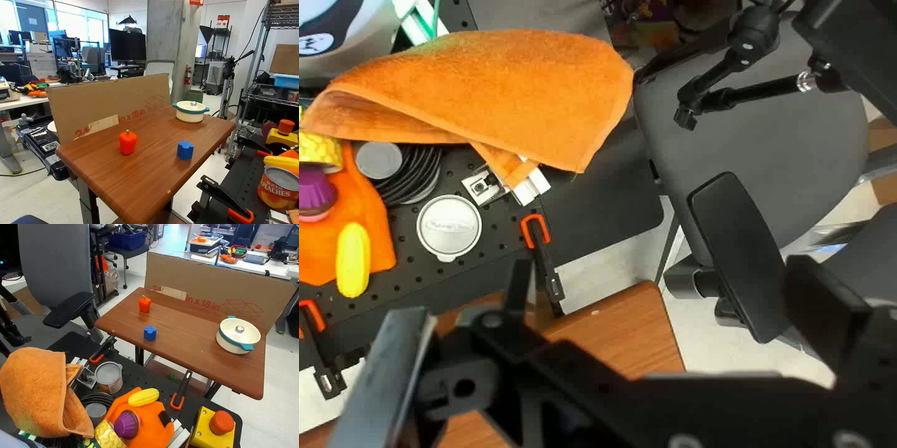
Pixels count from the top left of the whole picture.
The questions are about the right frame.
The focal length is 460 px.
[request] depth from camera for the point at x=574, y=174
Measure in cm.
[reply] 57.0 cm
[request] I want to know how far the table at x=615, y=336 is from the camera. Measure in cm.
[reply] 60.9 cm
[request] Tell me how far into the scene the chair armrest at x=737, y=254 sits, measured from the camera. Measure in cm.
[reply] 63.8 cm
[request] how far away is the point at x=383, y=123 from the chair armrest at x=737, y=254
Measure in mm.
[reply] 470 mm
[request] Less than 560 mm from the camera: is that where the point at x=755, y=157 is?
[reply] nope
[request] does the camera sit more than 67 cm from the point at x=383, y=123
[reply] nope
